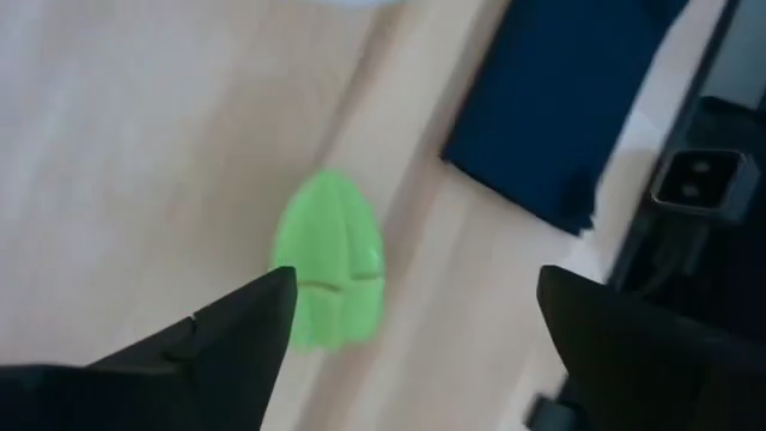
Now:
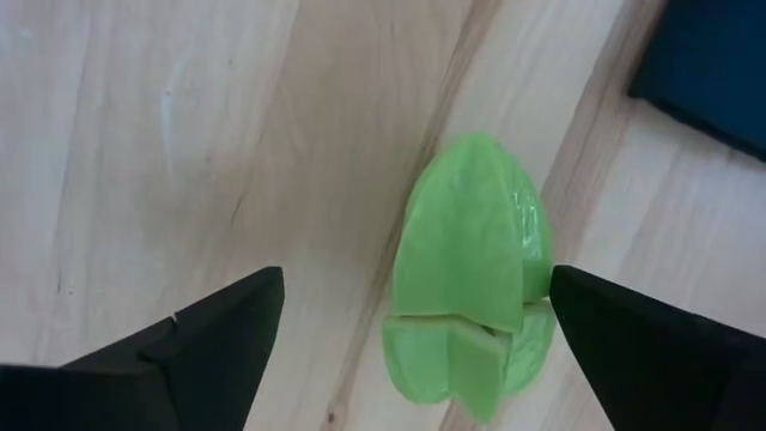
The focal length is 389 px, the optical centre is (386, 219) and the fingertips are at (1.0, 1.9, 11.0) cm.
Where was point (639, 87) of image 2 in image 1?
[445, 153]
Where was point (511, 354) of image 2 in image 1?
[349, 306]
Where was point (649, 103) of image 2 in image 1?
[454, 164]
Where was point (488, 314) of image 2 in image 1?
[331, 277]
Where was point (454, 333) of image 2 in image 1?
[311, 291]
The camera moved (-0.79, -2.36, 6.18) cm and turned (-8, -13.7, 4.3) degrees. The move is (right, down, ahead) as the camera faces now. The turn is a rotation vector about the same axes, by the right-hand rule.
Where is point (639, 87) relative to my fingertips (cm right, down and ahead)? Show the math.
In image 1: (445, 153)
Lens distortion: small
Without the rotation = (445, 153) rotated by (8, 13.7, -4.3) degrees = (542, 80)
Shift in x = 542 - 639 = -97 px
Pixels from centre = 542 - 386 = 156 px
Depth = (focal length * move right - pixels from centre * move ahead) / shift = (389 * (-0.79) - 156 * 6.18) / (-97) = (-307.31 - 964.08) / (-97) = -1271.39 / (-97) = 13.1 cm
Right of the camera: about 8.7 cm
Down from the camera: about -4.5 cm
From the fingertips = (right, down, depth) - fingertips = (8.7, -4.5, 13.1) - (1.0, 1.9, 11.0) = (7.7, -6.4, 2.1) cm
Would the fingertips close on that exact spot? no
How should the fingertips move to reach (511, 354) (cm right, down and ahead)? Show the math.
In image 1: (349, 306)
Lens distortion: small
Without the rotation = (349, 306) rotated by (8, 13.7, -4.3) degrees = (447, 250)
Shift in y = 250 - 354 = -104 px
Pixels from centre = 250 - 219 = 31 px
Depth = (focal length * move down - pixels from centre * move ahead) / shift = (389 * (-2.36) - 31 * 6.18) / (-104) = (-918.04 - 191.58) / (-104) = -1109.62 / (-104) = 10.7 cm
Right of the camera = (x - centre x) * depth / focal length = (511 - 386) * 10.7 / 389 = 3.4 cm
Down from the camera = (y - centre y) * depth / focal length = (354 - 219) * 10.7 / 389 = 3.7 cm
From the fingertips = (right, down, depth) - fingertips = (3.4, 3.7, 10.7) - (1.0, 1.9, 11.0) = (2.4, 1.8, -0.3) cm
Would the fingertips close on that exact spot? maybe
